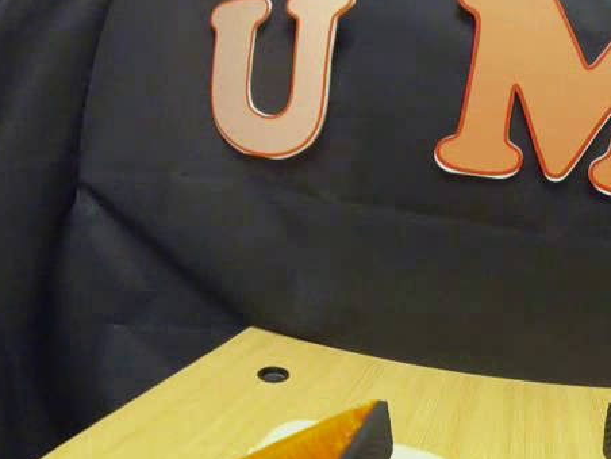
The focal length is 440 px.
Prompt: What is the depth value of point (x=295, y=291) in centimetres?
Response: It's 77.3 cm away.

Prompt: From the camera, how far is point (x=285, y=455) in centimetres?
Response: The camera is 11.7 cm from point (x=285, y=455).

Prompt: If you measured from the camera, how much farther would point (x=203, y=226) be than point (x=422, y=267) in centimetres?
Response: 17.0 cm behind.

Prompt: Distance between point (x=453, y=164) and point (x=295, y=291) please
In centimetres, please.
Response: roughly 38.2 cm

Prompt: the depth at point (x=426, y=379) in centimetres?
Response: 68.2 cm, roughly.

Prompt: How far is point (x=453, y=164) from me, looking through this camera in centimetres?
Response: I'd estimate 55.3 cm.

